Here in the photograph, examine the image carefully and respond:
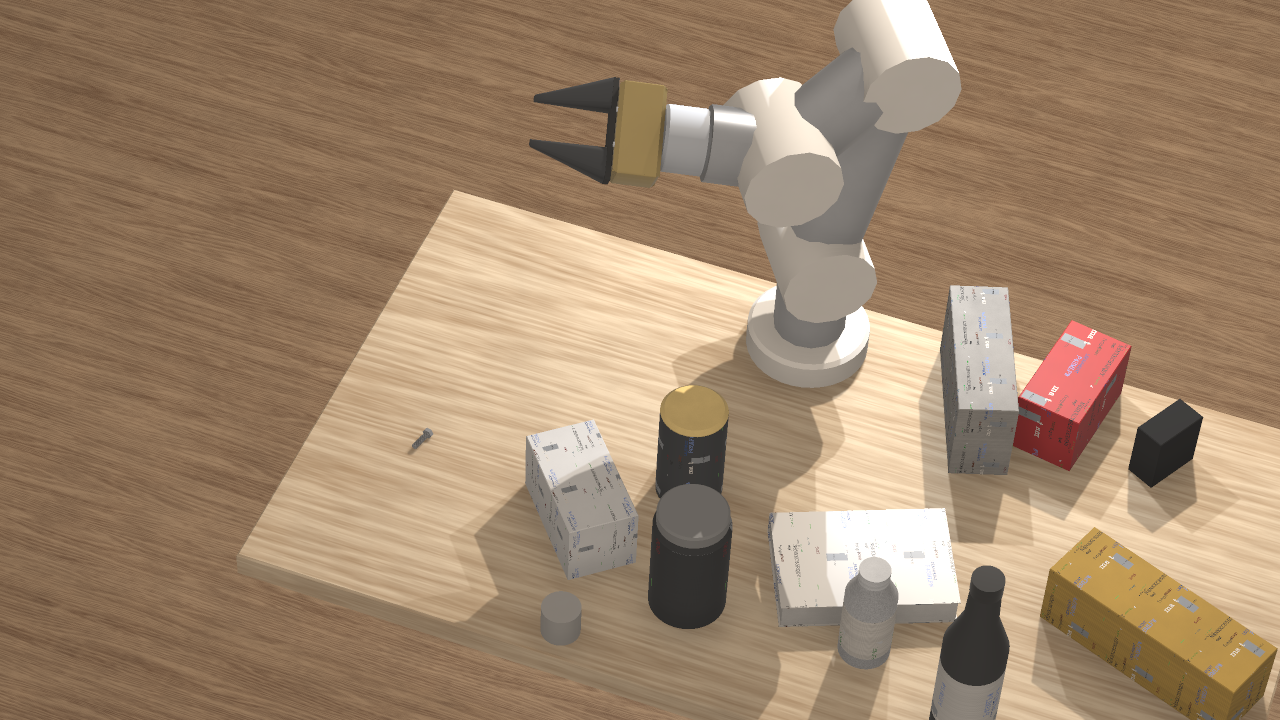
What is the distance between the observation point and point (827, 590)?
9.934 ft

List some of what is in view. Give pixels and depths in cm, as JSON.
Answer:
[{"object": "bottle", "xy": [868, 615], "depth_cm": 294.3}, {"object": "book", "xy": [837, 555], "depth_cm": 305.7}]

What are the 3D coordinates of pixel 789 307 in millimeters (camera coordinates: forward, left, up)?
(3153, -148, 52)

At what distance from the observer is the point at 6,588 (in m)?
3.863

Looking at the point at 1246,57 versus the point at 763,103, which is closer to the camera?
the point at 763,103

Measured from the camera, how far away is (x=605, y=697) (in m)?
3.786

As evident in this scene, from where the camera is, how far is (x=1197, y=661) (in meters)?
2.931

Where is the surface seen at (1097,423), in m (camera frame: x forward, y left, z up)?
(3.205, -0.460, -0.064)

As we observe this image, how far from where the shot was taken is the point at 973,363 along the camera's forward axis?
3.142 metres

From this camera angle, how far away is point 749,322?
3.255m

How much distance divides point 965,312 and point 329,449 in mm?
648

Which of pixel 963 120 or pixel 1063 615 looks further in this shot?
pixel 963 120

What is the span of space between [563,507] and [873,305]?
1.285 metres

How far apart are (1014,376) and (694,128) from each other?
1.424 feet

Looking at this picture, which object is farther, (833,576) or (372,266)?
(372,266)

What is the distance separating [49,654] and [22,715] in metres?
0.092

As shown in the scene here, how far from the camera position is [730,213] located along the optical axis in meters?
4.344

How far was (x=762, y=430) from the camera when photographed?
3.200 metres
